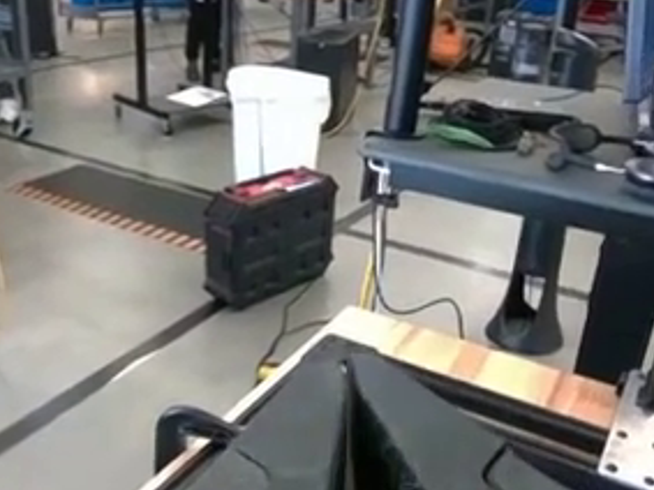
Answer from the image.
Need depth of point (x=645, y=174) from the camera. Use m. 0.91
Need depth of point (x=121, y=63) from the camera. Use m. 5.88
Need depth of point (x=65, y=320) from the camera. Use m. 2.46
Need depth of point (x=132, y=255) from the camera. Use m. 2.93
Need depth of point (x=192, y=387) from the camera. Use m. 2.16
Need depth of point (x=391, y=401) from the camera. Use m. 0.09
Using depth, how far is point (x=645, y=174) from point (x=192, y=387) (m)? 1.55
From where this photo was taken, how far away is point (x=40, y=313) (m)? 2.50
